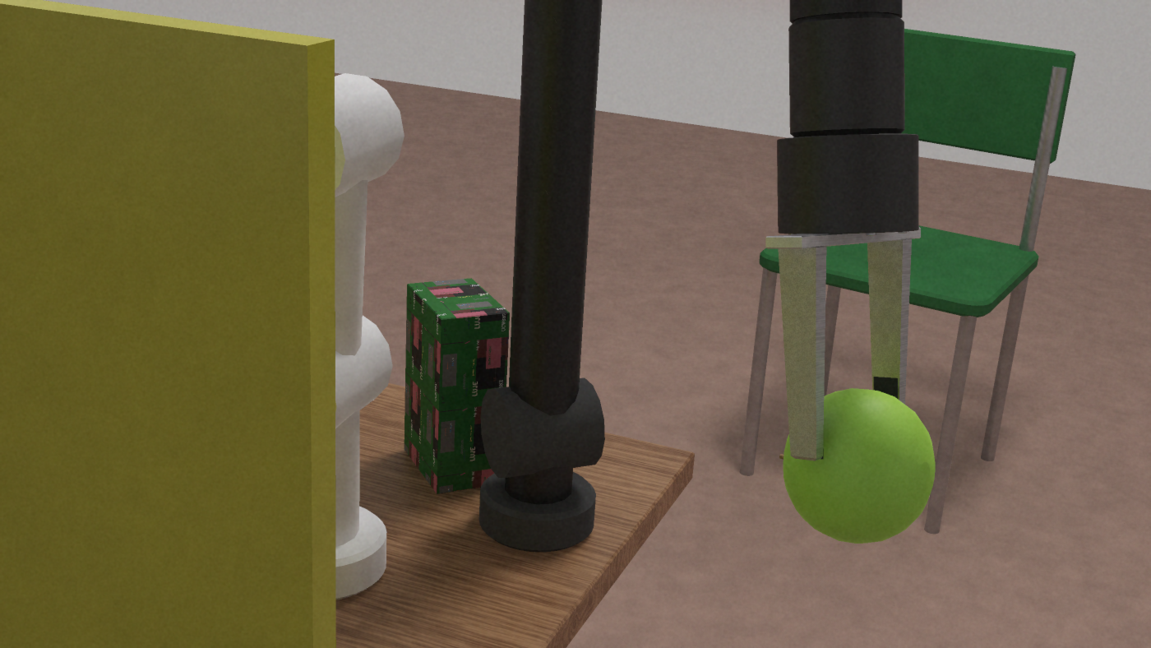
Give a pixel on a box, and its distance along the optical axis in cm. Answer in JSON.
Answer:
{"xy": [451, 378], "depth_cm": 115.6}

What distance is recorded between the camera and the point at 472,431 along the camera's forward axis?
118.2 centimetres

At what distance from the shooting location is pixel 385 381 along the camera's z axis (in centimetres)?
103.0

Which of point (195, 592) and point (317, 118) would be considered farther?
point (195, 592)

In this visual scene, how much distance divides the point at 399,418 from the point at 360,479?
131mm

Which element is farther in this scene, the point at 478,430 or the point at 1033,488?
the point at 1033,488

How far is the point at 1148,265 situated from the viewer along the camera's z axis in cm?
424.2

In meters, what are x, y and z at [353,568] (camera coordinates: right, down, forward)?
(-0.166, 0.183, 1.019)

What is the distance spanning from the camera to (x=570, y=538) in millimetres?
1110

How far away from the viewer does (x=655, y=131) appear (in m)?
5.589

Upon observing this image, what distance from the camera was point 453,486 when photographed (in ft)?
3.917

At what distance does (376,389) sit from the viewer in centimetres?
102.0

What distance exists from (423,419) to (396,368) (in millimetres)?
1935

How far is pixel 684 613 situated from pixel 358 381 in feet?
4.479

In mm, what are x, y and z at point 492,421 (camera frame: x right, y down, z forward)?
(-68, 79, 1109)

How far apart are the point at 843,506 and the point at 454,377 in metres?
0.532

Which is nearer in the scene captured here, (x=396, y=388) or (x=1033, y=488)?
(x=396, y=388)

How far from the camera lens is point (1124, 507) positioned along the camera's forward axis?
105.72 inches
